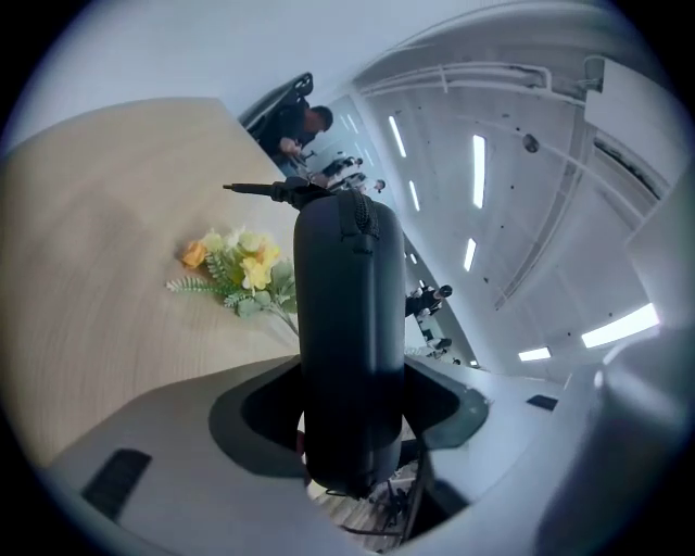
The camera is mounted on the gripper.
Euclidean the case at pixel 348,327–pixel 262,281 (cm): 18
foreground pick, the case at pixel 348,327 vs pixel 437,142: case at pixel 348,327
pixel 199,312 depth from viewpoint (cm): 17
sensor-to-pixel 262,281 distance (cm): 22
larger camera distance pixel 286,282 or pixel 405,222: pixel 405,222
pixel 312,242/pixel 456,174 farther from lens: pixel 456,174
